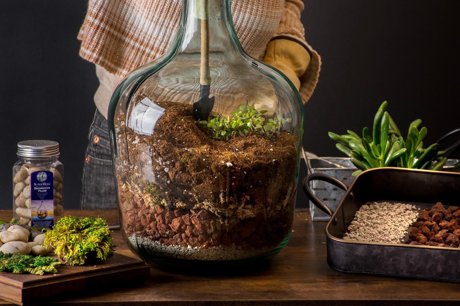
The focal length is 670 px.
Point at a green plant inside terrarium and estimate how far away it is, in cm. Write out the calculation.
Position in the image: (242, 123)
Edge pixels: (197, 123), (290, 120)
Size in the image = sqrt((290 - 197)^2 + (123 - 120)^2) = 93 px
Physical size ≈ 12.2 cm
Depth = focal length * physical size / size in the image = 670 * 12.2 / 93 = 87.9 cm
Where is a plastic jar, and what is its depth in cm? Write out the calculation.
Position in the image: (37, 183)
Edge pixels: (37, 226), (38, 140)
Size in the image = sqrt((38 - 37)^2 + (226 - 140)^2) = 86 px
Physical size ≈ 13.0 cm
Depth = focal length * physical size / size in the image = 670 * 13.0 / 86 = 101.3 cm
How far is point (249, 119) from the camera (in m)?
0.871
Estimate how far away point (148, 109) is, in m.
0.874
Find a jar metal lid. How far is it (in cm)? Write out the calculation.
Position in the image: (37, 148)
Edge pixels: (17, 148), (58, 148)
Size in the image = 58 - 17 = 41 px
Physical size ≈ 6.2 cm
Depth = focal length * physical size / size in the image = 670 * 6.2 / 41 = 101.3 cm
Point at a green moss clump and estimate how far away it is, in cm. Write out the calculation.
Position in the image: (81, 240)
Edge pixels: (45, 237), (116, 246)
Size in the image = sqrt((116 - 45)^2 + (246 - 237)^2) = 72 px
Physical size ≈ 9.2 cm
Depth = focal length * physical size / size in the image = 670 * 9.2 / 72 = 85.6 cm
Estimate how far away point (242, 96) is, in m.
0.879
